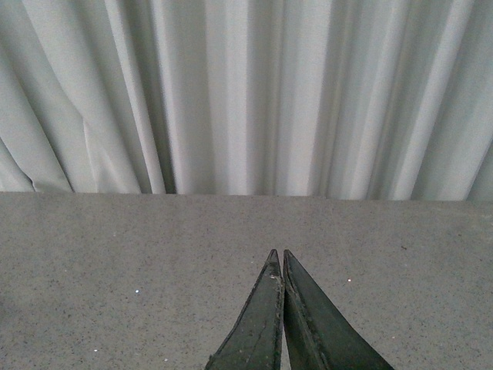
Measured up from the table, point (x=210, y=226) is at 0.0 inches.
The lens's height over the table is 14.0 inches.
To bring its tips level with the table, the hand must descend 11.2 inches.
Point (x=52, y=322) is 0.0 inches above the table.
